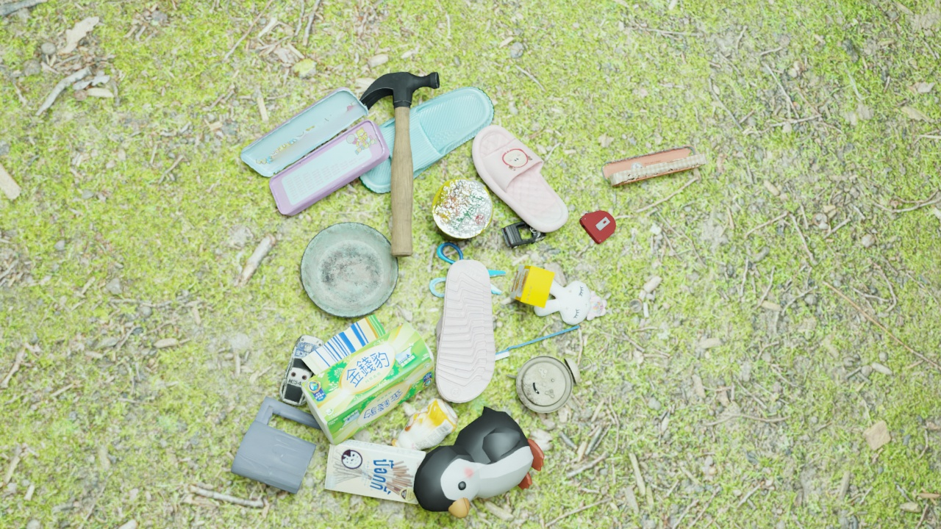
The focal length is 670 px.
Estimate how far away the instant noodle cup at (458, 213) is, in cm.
111.5
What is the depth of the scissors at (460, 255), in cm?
115.4
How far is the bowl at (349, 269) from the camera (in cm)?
111.2
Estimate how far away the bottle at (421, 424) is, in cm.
107.9
